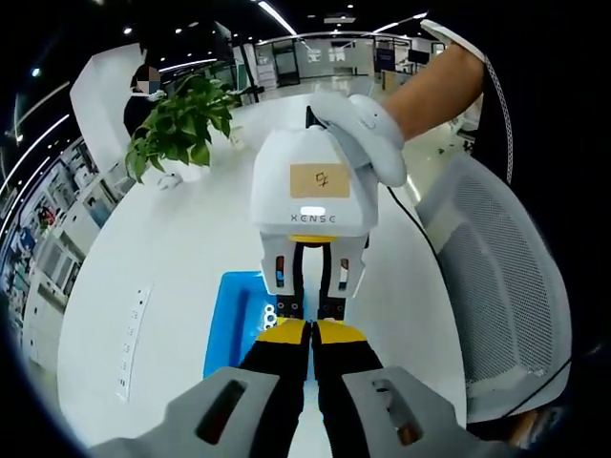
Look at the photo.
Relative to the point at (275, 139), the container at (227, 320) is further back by 6.2 in.
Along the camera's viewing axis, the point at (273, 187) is 3.4 in out.
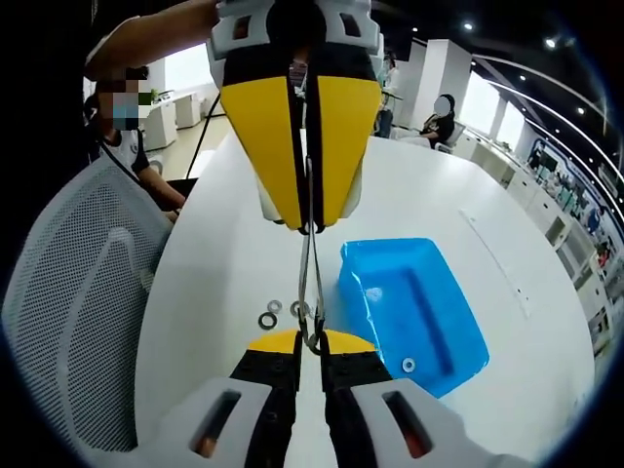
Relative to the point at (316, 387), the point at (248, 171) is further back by 9.8 in.
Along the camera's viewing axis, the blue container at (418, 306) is 8.4 in out.
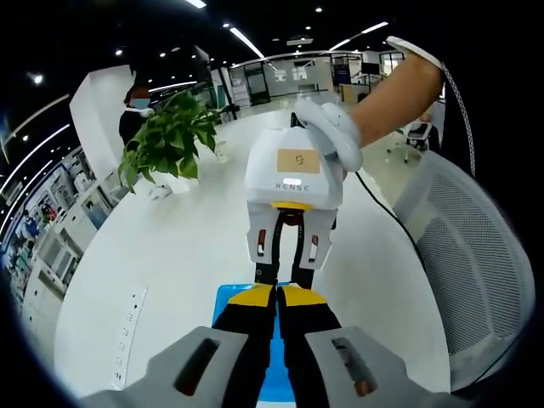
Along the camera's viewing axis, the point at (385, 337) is 6.6 in out.
